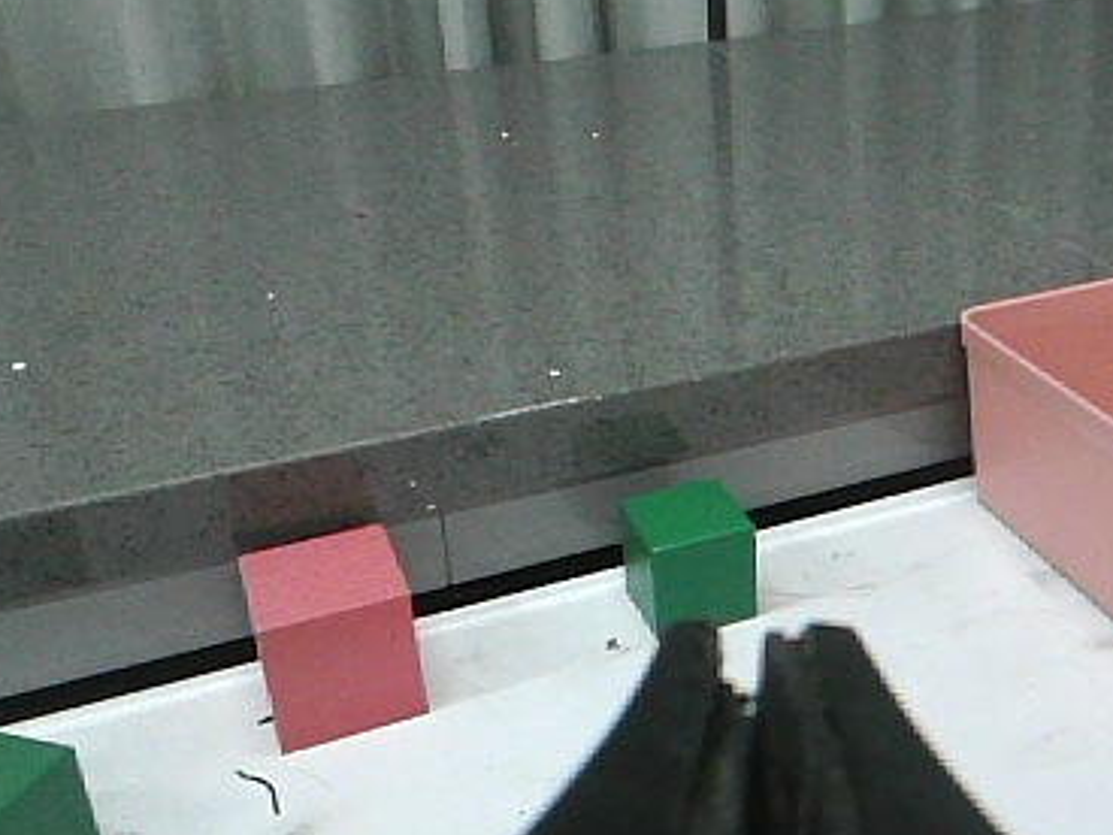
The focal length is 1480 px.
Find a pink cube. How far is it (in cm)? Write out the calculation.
Position in the image: (328, 597)
Edge pixels: (315, 540), (358, 729)
Apparent span = sqrt((358 - 315)^2 + (729 - 540)^2) = 194 px
Physical span ≈ 8.0 cm
Depth = focal length * physical span / apparent span = 1480 * 8.0 / 194 = 61.0 cm
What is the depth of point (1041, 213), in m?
0.874
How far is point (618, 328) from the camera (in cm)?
73.5
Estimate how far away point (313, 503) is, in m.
0.637
